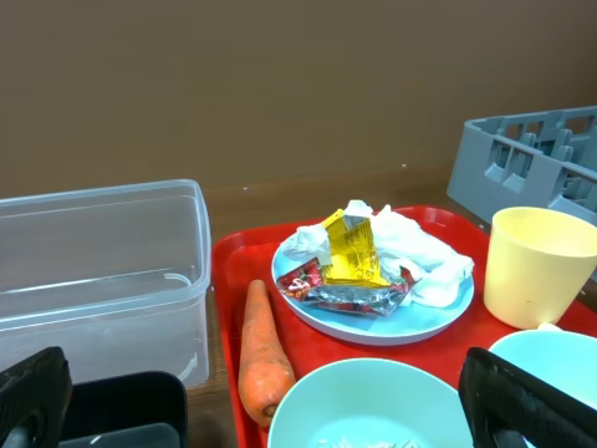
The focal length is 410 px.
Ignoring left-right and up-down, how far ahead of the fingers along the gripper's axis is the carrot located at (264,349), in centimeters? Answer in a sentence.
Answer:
The forward offset of the carrot located at (264,349) from the gripper's fingertips along the gripper's axis is 14.3 centimeters.
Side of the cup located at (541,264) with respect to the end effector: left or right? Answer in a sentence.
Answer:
To reach the cup located at (541,264), the hand has to go right.
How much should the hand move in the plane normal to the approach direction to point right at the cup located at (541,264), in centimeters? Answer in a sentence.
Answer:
To line the gripper up with the cup located at (541,264) in its own frame, it should move 20.0 centimeters right and 8.1 centimeters down.
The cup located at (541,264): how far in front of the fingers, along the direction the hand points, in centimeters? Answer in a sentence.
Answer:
The cup located at (541,264) lies ahead of the gripper tips, along the gripper axis, by 17.9 centimeters.
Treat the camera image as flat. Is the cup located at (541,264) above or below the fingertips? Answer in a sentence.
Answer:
In the camera image, the cup located at (541,264) is above the fingertips.
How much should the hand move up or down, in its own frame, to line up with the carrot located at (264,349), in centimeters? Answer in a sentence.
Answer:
The up/down move of the end effector in its own frame that lines it up with the carrot located at (264,349) is 12.8 centimeters down.
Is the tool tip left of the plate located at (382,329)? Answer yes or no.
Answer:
Yes.
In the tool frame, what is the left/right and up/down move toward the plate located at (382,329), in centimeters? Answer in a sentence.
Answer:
Aligning the claw with the plate located at (382,329) in the gripper's frame takes 9.3 centimeters right and 14.7 centimeters down.
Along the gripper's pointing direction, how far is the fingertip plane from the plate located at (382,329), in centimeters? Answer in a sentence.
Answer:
The along-axis distance from the fingertips to the plate located at (382,329) works out to 18.6 centimeters.
